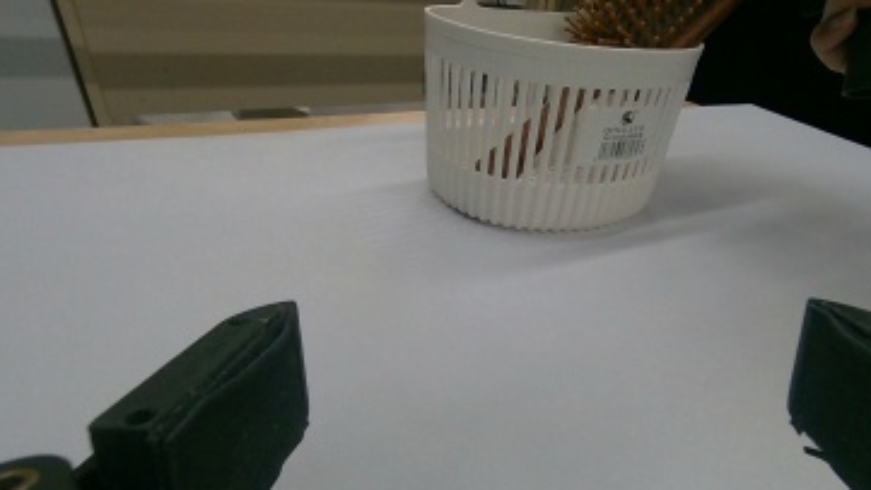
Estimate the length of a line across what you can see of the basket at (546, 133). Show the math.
Real size ≈ 14.1 cm
Edge pixels: (426, 106), (672, 136)
Size in pixels = √((672 − 426)² + (136 − 106)²) = 248 px
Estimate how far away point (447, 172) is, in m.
0.301
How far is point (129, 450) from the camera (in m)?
0.054
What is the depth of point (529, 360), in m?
0.212
